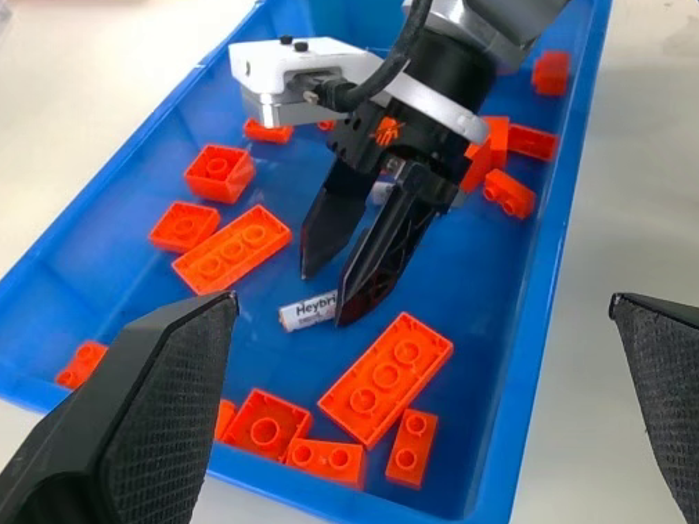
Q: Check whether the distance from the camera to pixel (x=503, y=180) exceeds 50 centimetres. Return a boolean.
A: False
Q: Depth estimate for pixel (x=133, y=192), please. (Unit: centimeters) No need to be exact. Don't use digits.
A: Twenty-eight centimetres.
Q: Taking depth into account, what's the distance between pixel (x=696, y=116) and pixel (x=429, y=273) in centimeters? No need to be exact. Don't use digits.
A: Twenty-two centimetres.
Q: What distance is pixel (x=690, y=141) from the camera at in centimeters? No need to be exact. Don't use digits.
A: Thirty-two centimetres.
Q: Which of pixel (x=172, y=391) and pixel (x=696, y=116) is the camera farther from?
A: Pixel (x=696, y=116).
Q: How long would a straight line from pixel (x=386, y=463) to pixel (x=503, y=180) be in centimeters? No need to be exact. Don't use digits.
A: Sixteen centimetres.
